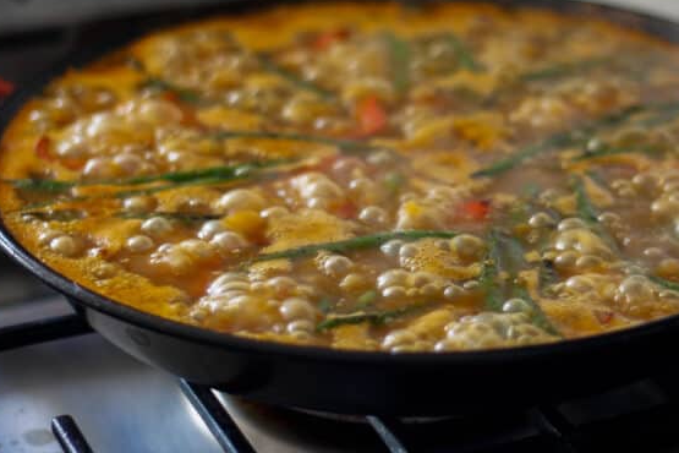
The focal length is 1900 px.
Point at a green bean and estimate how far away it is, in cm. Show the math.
Location: (140, 180)
Edge pixels: (7, 183), (299, 158)
Span in the image = √((299 − 7)² + (183 − 158)²) = 293 px
True span ≈ 12.5 cm
Distance from the camera = focal length × true span / span in the image = 1900 × 12.5 / 293 = 81.1 cm
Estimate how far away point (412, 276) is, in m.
0.738
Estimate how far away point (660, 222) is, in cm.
78.3
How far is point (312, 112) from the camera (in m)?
0.873
